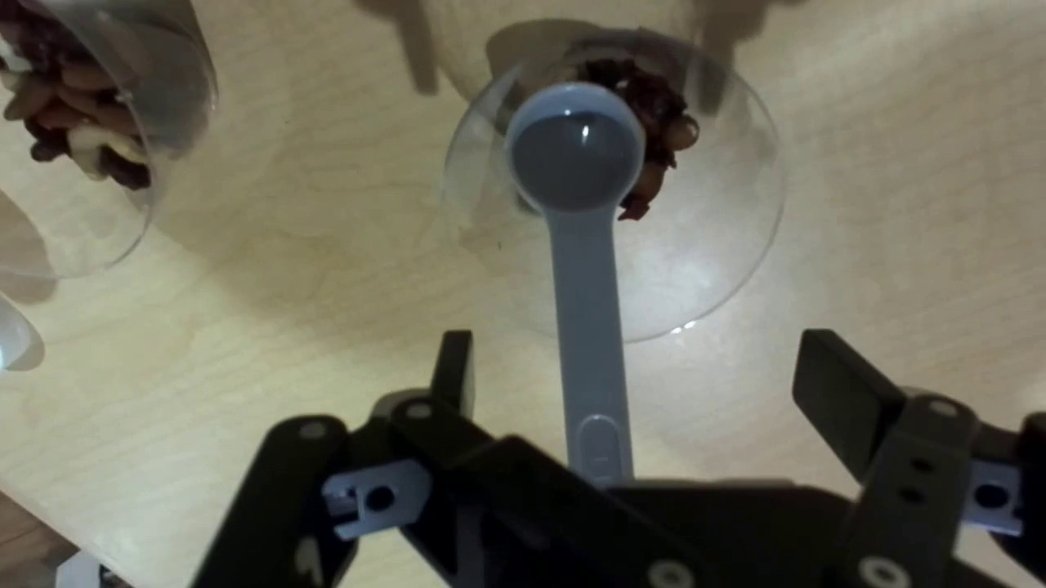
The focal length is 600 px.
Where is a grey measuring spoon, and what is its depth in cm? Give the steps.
Position in the image: (575, 137)
Endpoints: (564, 413), (577, 82)
Apparent span = √((577 - 564)² + (413 - 82)²) = 331 px
Actual span ≈ 10.0 cm
Distance = focal length × actual span / apparent span = 600 × 10.0 / 331 = 18.1 cm
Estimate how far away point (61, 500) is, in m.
0.349
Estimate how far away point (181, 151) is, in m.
0.209
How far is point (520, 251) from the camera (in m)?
0.244
